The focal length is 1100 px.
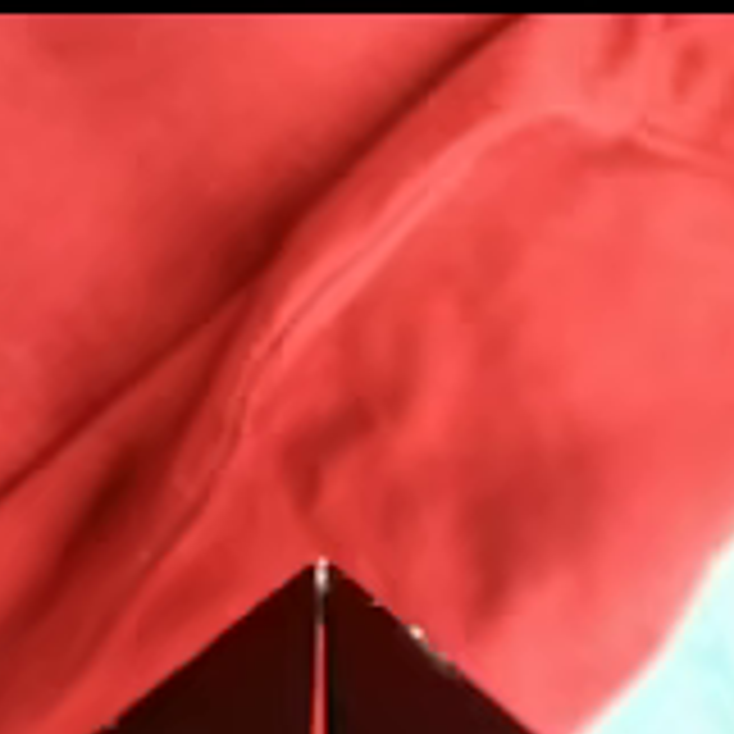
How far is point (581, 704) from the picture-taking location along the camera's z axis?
0.728 feet

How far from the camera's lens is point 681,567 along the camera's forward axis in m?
0.227

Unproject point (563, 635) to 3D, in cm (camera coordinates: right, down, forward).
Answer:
(3.9, 5.4, 21.7)

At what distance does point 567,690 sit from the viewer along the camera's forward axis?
0.220 meters

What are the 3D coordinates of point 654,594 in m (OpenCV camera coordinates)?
(0.059, 0.047, 0.225)

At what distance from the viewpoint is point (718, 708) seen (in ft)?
0.781

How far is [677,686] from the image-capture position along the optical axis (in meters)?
0.233

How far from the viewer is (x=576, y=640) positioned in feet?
0.718

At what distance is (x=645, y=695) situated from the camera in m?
0.229

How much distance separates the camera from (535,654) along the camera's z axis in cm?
21.5

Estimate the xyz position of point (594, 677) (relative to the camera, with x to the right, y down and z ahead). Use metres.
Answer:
(0.046, 0.063, 0.222)

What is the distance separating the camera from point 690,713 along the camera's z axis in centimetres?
23.5
